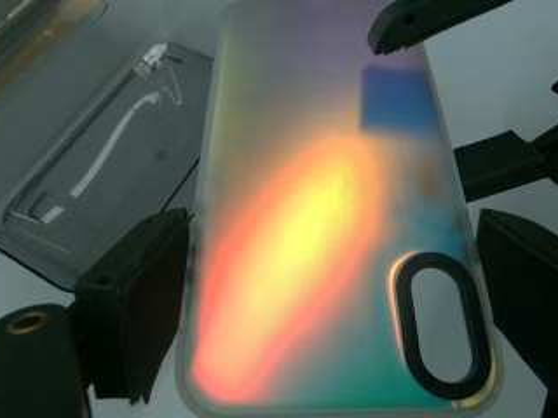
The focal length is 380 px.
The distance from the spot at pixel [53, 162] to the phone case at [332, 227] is 31.2 centimetres.
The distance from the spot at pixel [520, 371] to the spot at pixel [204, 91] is 32.7 centimetres.
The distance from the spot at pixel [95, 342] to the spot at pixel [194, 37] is 36.7 centimetres.
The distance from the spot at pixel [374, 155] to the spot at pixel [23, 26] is 28.0 centimetres.
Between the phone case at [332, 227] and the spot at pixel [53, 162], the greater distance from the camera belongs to the spot at pixel [53, 162].
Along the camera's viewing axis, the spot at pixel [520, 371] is 23.8 centimetres out.
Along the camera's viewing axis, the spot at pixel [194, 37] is 37.4 centimetres out.
